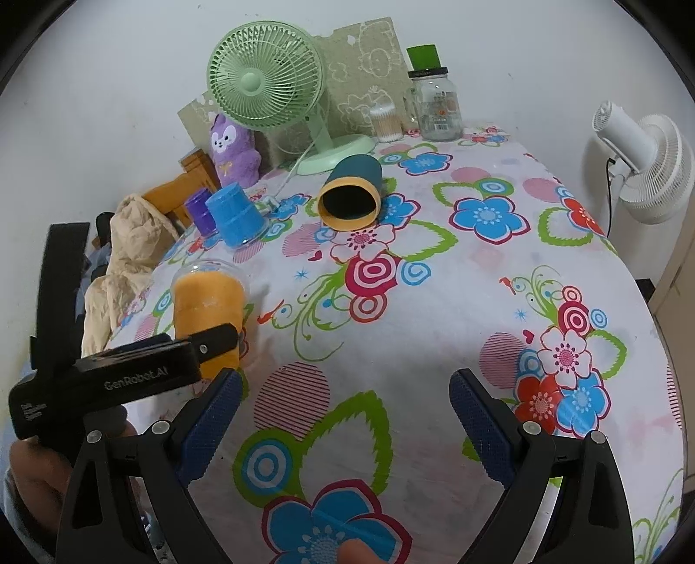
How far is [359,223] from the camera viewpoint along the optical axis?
28.3cm

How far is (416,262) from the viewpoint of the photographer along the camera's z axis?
0.718 ft

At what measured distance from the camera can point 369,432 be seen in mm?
140

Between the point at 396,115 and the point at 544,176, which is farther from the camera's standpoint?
the point at 396,115

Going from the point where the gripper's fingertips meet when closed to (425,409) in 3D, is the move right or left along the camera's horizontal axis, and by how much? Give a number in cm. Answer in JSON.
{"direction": "right", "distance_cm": 4.5}

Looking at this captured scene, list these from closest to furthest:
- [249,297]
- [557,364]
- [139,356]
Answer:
[139,356] < [557,364] < [249,297]

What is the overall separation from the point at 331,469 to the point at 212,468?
0.309ft

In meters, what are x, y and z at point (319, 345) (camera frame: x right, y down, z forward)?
(-0.019, 0.036, 0.196)

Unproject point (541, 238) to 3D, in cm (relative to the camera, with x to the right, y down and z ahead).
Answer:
(17.4, -5.2, 18.8)

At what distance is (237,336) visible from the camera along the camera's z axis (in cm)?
17.4

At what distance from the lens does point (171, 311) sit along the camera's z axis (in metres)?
0.315

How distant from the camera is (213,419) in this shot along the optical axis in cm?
8.2

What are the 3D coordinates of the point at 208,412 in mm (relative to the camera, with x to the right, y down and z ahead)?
(-49, 41, 79)

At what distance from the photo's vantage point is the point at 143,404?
21.3 cm

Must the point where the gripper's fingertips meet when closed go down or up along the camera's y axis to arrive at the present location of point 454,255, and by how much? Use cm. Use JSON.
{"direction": "up", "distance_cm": 7.1}

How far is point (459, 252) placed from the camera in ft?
0.687

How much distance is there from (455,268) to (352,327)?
0.306 ft

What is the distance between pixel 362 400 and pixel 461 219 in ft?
0.631

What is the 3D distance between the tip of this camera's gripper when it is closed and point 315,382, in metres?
0.055

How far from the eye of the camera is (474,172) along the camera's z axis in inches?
11.61

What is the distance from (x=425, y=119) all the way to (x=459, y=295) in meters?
0.376

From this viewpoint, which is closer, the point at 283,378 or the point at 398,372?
the point at 398,372

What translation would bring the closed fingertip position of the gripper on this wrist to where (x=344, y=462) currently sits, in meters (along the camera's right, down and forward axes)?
(-0.002, 0.058, 0.002)

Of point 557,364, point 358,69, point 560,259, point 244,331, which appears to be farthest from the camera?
point 358,69

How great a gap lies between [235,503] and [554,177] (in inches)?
18.28

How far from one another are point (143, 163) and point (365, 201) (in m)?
0.858
